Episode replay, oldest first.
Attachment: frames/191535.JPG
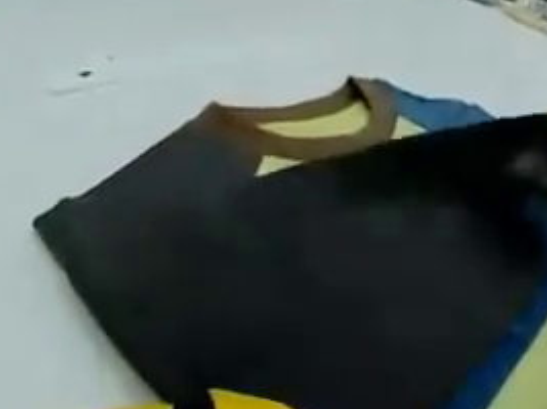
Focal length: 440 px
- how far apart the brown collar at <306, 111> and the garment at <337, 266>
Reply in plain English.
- It comes to 13.9 cm.
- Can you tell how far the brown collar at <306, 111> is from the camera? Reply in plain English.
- Estimated at 27.8 cm.
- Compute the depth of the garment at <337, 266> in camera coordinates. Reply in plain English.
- That's 16.8 cm.
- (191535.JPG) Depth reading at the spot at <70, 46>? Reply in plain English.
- 34.6 cm.
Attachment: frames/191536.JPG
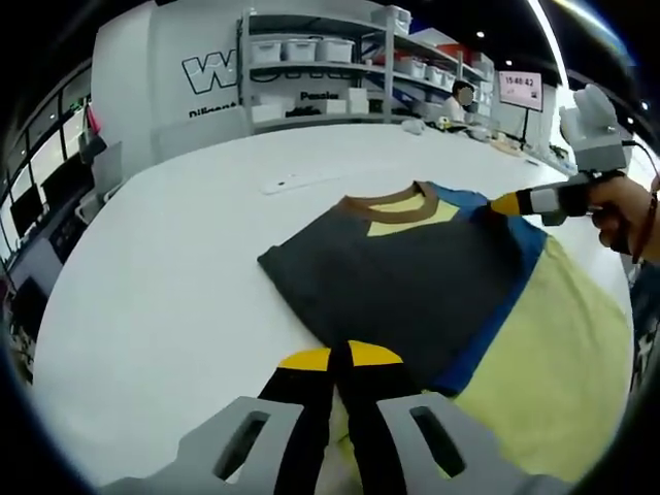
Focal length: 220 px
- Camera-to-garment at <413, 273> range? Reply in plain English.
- Approximately 16.0 cm.
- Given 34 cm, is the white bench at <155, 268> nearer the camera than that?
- yes
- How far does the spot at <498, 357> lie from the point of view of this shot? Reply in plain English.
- 10.3 cm or so.
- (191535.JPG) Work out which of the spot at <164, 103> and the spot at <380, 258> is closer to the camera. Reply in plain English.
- I'd say the spot at <380, 258>.
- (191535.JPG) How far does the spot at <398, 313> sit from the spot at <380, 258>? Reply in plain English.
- That's roughly 2.8 cm.
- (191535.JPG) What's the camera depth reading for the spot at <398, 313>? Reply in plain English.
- Close to 15.3 cm.
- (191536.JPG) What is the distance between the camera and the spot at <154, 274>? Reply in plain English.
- 16.5 cm from the camera.
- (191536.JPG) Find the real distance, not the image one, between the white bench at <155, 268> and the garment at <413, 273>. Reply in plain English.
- Estimated: 24.9 cm.
